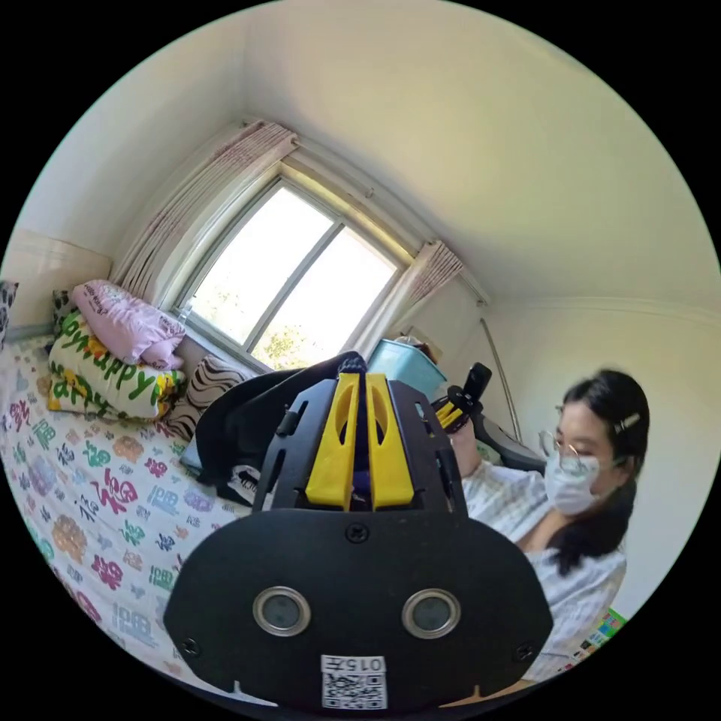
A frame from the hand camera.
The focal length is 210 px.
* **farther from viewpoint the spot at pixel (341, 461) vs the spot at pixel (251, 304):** spot at pixel (251, 304)
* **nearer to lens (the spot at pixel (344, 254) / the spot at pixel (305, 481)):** spot at pixel (305, 481)
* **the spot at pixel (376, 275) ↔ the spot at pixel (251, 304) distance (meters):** 1.02
